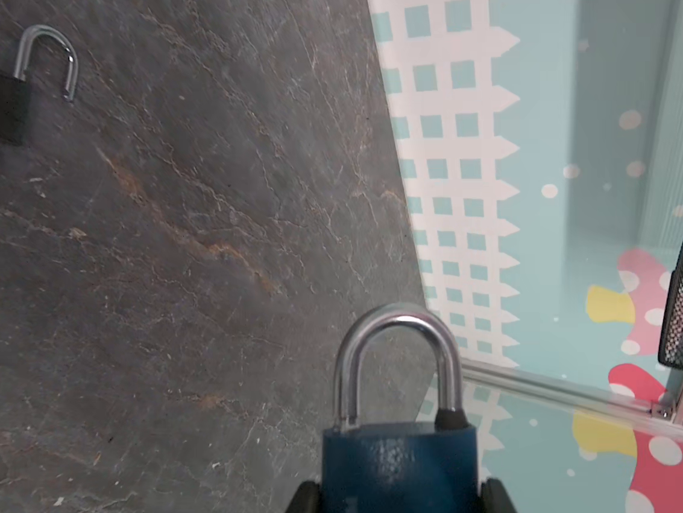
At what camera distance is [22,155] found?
225 mm

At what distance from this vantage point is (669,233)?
1.538 ft

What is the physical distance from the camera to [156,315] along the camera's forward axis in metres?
0.29

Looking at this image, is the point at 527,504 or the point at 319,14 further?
the point at 527,504

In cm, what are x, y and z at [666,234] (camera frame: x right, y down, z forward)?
(41.9, -2.7, 47.1)

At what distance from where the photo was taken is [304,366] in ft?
1.41

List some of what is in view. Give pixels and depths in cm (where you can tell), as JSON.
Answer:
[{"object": "silver shackle", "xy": [395, 352]}, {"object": "blue padlock", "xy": [398, 509], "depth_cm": 8.4}]

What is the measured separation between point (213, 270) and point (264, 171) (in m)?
0.09

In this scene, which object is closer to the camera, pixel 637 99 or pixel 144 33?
pixel 144 33

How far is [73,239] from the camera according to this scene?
246 millimetres

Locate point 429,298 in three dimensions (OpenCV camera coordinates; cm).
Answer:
(17.4, 7.6, 75.9)

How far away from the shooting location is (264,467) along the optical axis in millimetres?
395

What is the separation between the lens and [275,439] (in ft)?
1.33

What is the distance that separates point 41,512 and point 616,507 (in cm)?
70.8

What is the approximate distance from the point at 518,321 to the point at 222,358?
0.54m

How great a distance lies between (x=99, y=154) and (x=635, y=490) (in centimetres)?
78.4

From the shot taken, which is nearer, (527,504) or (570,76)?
(570,76)

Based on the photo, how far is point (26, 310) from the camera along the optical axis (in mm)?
231
